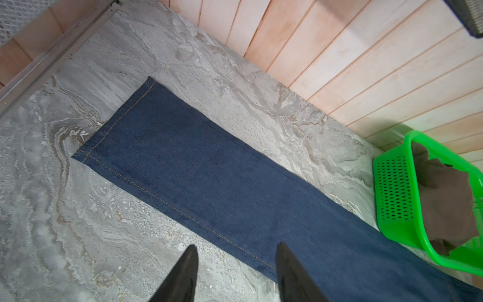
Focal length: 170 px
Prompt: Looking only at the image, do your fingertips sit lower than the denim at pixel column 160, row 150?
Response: yes

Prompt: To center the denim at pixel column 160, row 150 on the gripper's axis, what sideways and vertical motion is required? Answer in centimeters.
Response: 12.0 cm left / 2.7 cm down

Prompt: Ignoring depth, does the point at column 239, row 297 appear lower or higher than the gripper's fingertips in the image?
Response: lower

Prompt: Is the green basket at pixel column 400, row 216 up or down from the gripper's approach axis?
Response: down

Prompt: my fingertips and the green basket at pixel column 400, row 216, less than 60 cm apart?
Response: yes

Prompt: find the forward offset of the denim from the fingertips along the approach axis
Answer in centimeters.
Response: approximately 18.8 cm

